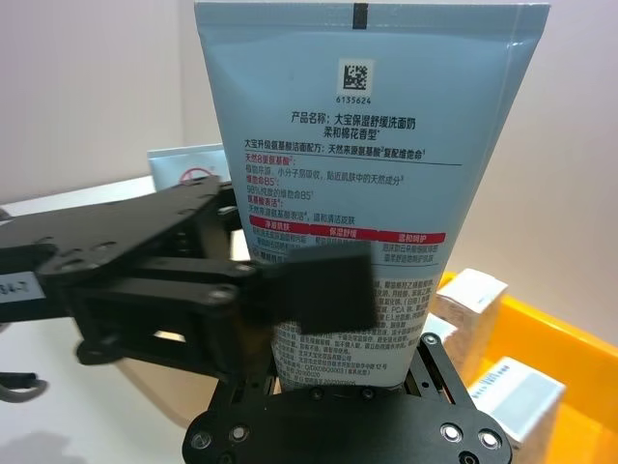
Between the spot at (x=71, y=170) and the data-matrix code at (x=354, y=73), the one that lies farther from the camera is the spot at (x=71, y=170).
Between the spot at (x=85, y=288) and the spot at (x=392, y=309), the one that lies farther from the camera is the spot at (x=392, y=309).
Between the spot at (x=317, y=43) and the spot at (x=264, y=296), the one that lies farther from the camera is the spot at (x=264, y=296).
